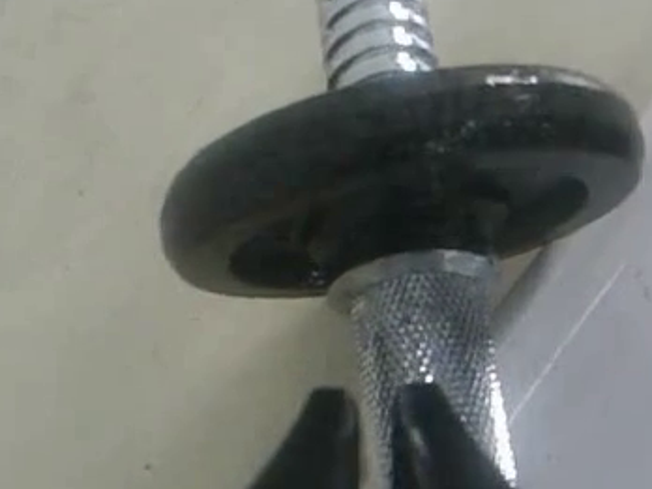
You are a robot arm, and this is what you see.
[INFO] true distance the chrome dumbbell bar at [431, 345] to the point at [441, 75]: 4.4 cm
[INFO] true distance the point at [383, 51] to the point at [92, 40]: 15.3 cm
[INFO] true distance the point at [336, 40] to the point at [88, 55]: 14.0 cm
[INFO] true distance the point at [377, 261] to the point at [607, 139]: 4.2 cm
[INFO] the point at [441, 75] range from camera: 13.1 cm
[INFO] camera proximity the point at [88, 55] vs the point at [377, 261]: the point at [377, 261]
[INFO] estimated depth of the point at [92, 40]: 27.7 cm
